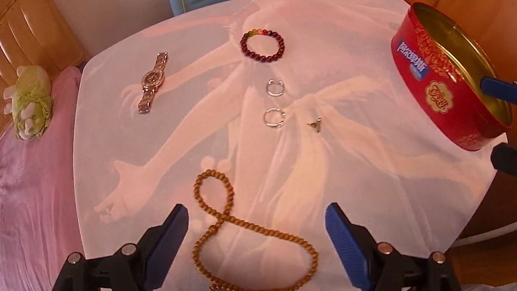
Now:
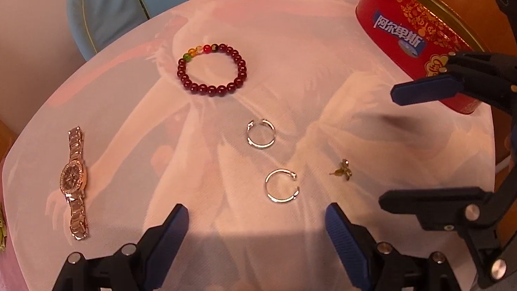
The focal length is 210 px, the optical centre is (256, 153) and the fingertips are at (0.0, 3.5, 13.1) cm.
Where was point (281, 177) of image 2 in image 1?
[276, 113]
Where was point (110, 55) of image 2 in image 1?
[196, 16]
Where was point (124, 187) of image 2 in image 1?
[184, 92]
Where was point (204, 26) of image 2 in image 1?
[269, 16]
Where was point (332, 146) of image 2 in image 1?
[317, 110]
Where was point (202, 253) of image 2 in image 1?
[213, 137]
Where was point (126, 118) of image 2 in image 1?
[199, 57]
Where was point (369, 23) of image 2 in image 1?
[395, 47]
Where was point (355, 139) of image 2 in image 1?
[336, 113]
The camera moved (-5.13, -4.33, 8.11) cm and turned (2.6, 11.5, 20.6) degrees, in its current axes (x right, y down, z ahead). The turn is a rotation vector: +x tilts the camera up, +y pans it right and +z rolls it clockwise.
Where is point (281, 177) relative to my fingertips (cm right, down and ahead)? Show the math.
Match in image 1: (276, 113)
Lens distortion: small
Corrected for the turn = (276, 113) rotated by (-2.6, -11.5, -20.6) degrees = (221, 125)
Shift in x = 221 - 281 = -60 px
Pixels from centre = 221 - 256 = -35 px
Depth = (focal length * move right - pixels from centre * move ahead) / shift = (210 * (-5.13) - (-35) * 8.11) / (-60) = (-1077.3 - (-283.85)) / (-60) = -793.45 / (-60) = 13.2 cm
Right of the camera = (x - centre x) * depth / focal length = (281 - 256) * 13.2 / 210 = 1.6 cm
Down from the camera = (y - centre y) * depth / focal length = (177 - 153) * 13.2 / 210 = 1.5 cm
From the fingertips = (right, down, depth) - fingertips = (1.6, 1.5, 13.2) - (0.0, 3.5, 13.1) = (1.6, -2.0, 0.1) cm
Between the fingers? no
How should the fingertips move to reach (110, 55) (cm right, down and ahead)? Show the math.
Match in image 1: (196, 16)
Lens distortion: too large to triangulate
Estimated depth: about 17.9 cm
Right of the camera: about -16.9 cm
Down from the camera: about -11.3 cm
From the fingertips = (right, down, depth) - fingertips = (-16.9, -11.3, 17.9) - (0.0, 3.5, 13.1) = (-16.9, -14.8, 4.8) cm
Between the fingers? no
